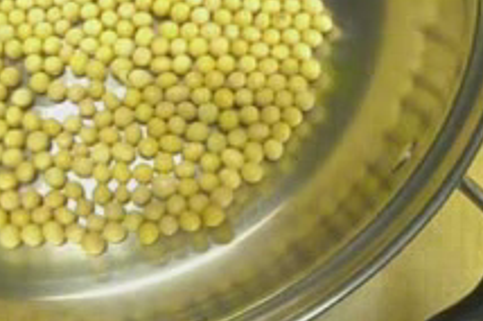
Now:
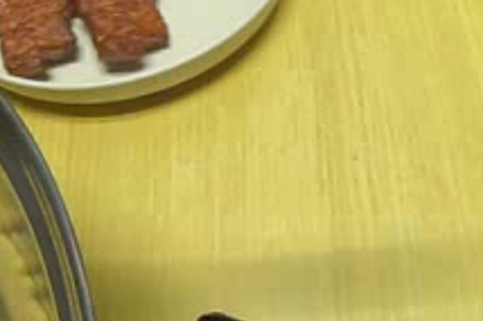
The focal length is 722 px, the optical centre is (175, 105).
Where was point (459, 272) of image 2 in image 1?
out of view
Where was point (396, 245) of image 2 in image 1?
out of view
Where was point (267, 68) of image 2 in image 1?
out of view
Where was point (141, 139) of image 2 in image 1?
out of view
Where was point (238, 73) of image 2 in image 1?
out of view
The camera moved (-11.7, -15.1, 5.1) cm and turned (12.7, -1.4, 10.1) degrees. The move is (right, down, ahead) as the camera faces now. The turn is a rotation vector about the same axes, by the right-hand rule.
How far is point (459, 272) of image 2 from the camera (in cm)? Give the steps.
Same point in image 1: out of view, so can't triangulate
Depth ≈ 28.0 cm
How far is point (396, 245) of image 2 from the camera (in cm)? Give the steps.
Same point in image 1: out of view, so can't triangulate
Depth ≈ 29.5 cm
